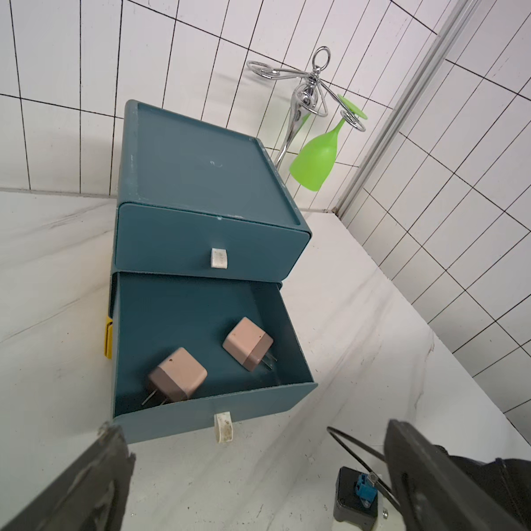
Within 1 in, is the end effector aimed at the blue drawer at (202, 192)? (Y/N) N.
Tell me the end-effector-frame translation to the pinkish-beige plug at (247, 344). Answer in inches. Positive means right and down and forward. -0.1, 6.7, 9.4
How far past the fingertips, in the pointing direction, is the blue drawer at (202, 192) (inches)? 8.9
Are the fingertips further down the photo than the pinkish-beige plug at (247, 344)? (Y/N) Y.
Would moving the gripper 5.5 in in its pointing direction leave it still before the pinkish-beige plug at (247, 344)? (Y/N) Y.
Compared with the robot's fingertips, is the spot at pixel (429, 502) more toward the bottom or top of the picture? Bottom.
